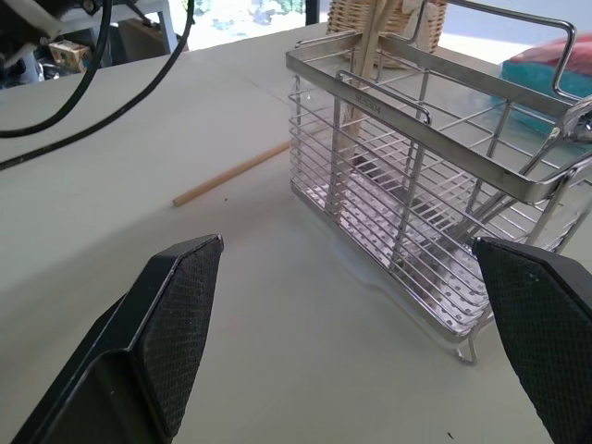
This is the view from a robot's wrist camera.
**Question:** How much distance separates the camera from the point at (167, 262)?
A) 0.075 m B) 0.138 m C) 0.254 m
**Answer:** A

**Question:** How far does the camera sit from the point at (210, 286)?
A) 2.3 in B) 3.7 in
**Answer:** B

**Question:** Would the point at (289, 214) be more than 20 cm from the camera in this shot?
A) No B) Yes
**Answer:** B

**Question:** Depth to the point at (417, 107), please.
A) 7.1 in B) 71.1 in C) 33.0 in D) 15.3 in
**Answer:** A

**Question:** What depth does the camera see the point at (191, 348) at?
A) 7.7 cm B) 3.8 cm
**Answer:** A

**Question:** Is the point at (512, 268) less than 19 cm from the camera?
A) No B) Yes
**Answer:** B

